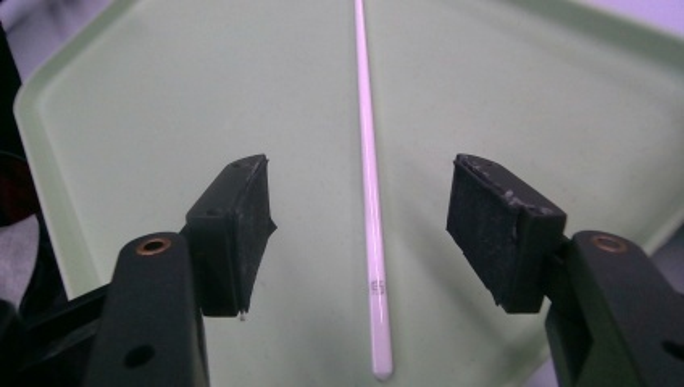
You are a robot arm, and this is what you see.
- Depth of point <128, 221> from the viewer?
- 20.0 centimetres.
- What's the z-distance of point <639, 55> from the camera?
- 13.7 centimetres.
- When you look at this photo, can you tell me which of the two, point <541, 139> or point <526, 244>, is positioned farther away from the camera that took it?
- Point <541, 139>.
- Which one is closer to the lens, point <626, 194> or point <247, 244>, in this image?
- Point <247, 244>.
